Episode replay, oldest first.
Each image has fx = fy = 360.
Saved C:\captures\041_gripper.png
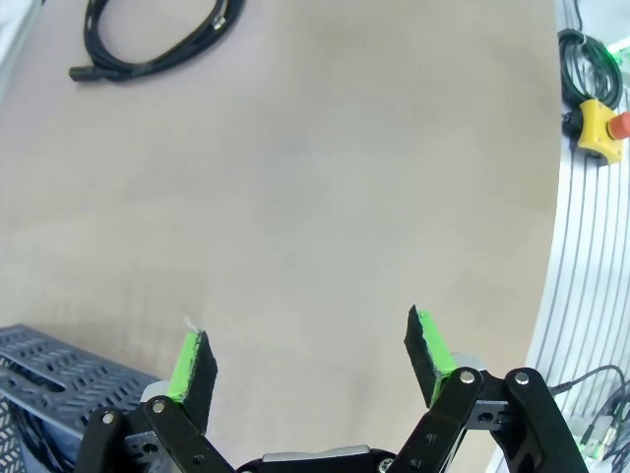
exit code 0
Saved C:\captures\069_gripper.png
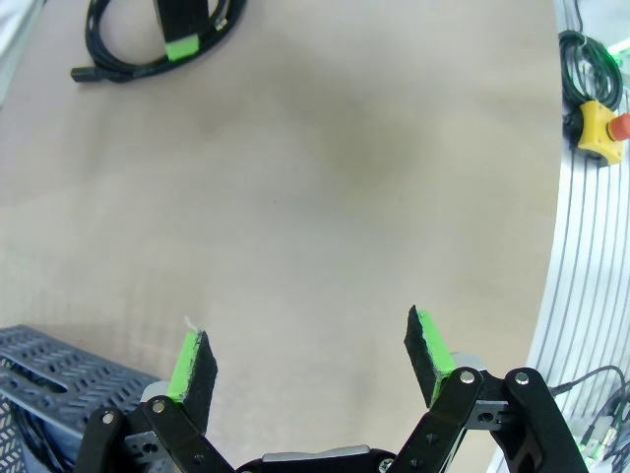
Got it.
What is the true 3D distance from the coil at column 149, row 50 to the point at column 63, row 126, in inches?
From the coil at column 149, row 50 to the point at column 63, row 126 it is 4.4 in.
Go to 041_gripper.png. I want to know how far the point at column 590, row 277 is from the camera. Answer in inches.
The distance between the lens and the point at column 590, row 277 is 17.2 in.
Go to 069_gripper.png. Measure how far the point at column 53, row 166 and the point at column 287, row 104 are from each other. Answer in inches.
From the point at column 53, row 166 to the point at column 287, row 104 it is 9.1 in.
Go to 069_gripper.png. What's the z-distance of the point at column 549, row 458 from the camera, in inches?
The image puts the point at column 549, row 458 at a depth of 2.3 in.
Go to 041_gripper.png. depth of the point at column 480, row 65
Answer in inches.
The depth at the point at column 480, row 65 is 11.1 in.
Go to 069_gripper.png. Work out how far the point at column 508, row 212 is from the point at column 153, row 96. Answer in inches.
Taking depth into account, the point at column 508, row 212 and the point at column 153, row 96 are 12.9 in apart.
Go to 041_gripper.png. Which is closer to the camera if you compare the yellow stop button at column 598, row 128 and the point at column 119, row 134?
Of the yellow stop button at column 598, row 128 and the point at column 119, row 134, the lower depth value goes to the point at column 119, row 134.
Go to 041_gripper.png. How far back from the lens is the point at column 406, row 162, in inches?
The range from the camera to the point at column 406, row 162 is 11.0 in.
